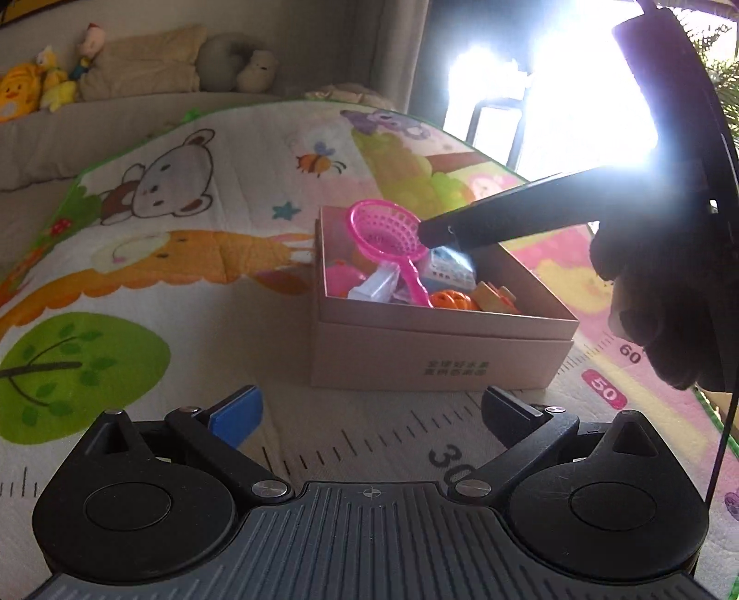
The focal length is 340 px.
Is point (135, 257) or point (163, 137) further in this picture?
point (163, 137)

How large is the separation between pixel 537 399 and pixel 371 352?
0.149m

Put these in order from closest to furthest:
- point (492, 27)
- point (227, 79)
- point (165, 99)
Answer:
point (165, 99) → point (227, 79) → point (492, 27)

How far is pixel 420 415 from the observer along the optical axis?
0.719 ft

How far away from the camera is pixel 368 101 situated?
727mm

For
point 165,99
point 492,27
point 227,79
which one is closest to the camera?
point 165,99

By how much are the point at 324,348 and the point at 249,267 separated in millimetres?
183

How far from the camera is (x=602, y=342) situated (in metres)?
0.347

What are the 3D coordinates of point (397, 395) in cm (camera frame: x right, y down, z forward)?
(1.8, 6.2, 23.1)

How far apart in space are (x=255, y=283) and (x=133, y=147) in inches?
22.25

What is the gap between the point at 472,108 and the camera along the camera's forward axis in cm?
293.6

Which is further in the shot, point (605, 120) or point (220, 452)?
point (605, 120)

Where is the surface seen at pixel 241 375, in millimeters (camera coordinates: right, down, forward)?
(-87, 47, 217)

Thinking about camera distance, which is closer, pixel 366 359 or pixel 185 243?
pixel 366 359

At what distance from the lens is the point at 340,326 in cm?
19.8

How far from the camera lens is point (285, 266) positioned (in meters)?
0.357

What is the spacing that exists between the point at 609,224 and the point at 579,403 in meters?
0.206

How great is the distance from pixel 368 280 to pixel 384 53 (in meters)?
0.850

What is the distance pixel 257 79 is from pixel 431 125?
0.797 metres

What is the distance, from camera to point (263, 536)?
4.7cm

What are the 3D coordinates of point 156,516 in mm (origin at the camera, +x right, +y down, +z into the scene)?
(-40, 39, 46)

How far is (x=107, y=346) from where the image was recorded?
0.200 m

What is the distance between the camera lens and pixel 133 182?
0.524 meters
